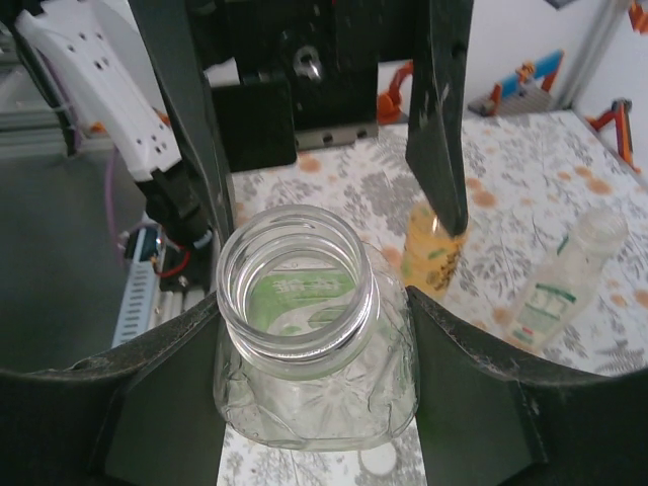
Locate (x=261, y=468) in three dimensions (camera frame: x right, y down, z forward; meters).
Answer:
(-0.067, 0.237, 0.414)

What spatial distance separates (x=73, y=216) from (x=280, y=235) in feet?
2.224

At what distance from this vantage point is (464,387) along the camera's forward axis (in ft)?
0.269

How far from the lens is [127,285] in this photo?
1.861 ft

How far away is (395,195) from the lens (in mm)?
672

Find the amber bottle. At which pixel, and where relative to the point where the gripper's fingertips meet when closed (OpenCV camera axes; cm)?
[424, 265], offset (10.5, 0.6, 26.9)

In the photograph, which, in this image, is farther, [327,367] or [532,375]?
[327,367]

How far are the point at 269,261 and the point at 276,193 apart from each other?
57.2 cm

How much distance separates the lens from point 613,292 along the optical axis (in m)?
0.540

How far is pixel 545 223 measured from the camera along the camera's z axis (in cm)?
62.4

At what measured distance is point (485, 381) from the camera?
0.071m

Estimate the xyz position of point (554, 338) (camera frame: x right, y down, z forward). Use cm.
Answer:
(28.8, 12.3, 49.9)

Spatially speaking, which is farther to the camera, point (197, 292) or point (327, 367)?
point (197, 292)

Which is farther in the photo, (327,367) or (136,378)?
(327,367)

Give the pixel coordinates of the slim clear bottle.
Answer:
[557, 289]

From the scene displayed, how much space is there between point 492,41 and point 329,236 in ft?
2.666

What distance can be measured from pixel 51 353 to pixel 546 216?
738 mm

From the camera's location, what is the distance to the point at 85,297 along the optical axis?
55.7cm

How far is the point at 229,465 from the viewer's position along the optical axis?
417 millimetres
